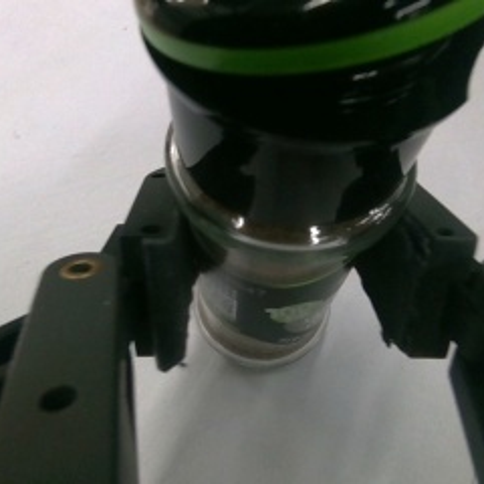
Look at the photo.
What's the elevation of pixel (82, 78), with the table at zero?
It's 0.0 cm up.
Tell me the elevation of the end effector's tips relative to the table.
The tips are 4.2 cm up.
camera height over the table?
The camera is at 13.4 cm.
